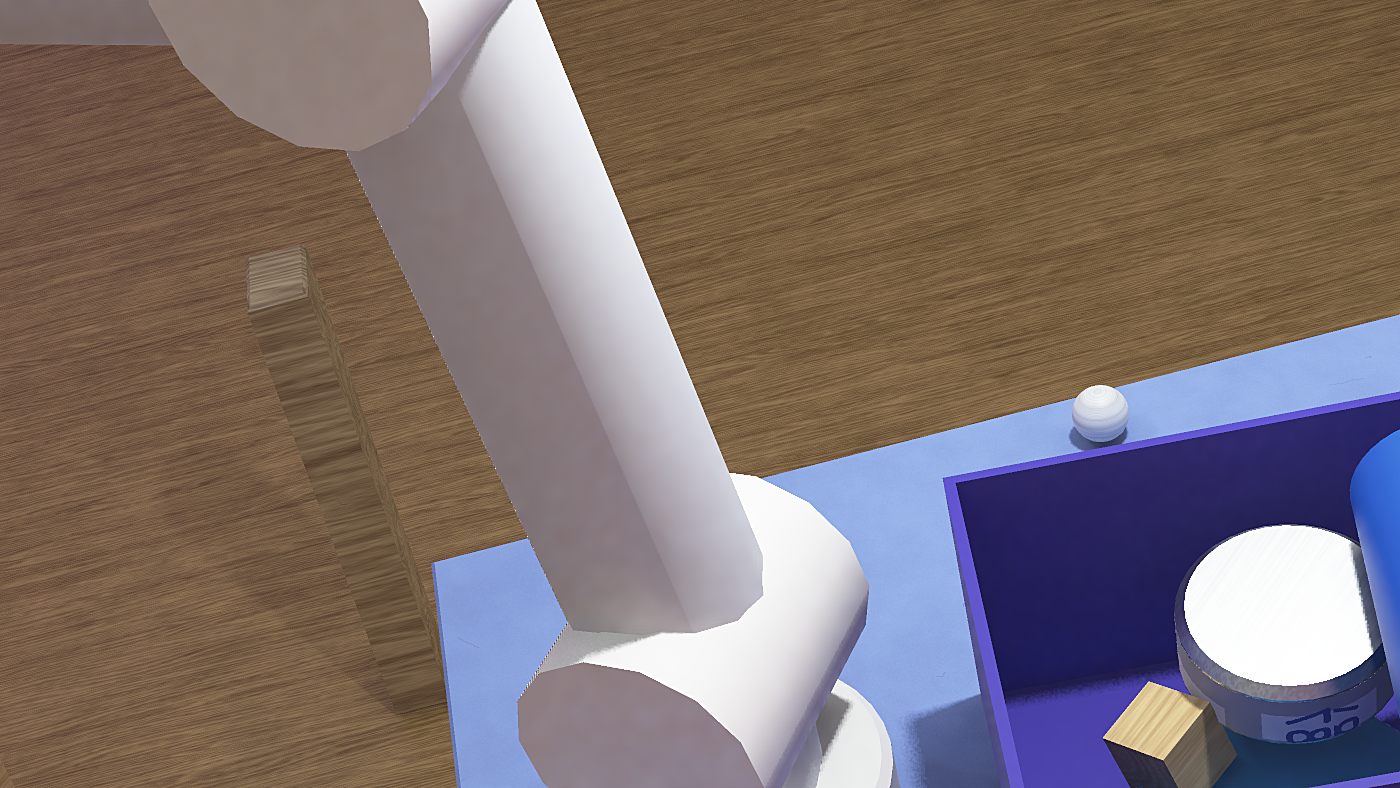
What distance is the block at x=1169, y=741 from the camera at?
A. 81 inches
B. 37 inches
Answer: B
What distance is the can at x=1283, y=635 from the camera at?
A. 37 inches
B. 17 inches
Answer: A
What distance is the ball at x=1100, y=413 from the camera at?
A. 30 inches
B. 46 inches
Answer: B
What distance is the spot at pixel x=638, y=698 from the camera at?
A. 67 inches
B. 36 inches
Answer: B
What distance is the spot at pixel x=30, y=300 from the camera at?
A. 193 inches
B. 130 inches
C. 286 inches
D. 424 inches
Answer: B
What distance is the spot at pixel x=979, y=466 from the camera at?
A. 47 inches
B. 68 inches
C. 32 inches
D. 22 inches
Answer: A
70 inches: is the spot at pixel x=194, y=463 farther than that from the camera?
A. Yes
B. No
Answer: A
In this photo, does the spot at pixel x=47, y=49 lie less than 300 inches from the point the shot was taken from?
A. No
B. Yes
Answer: B
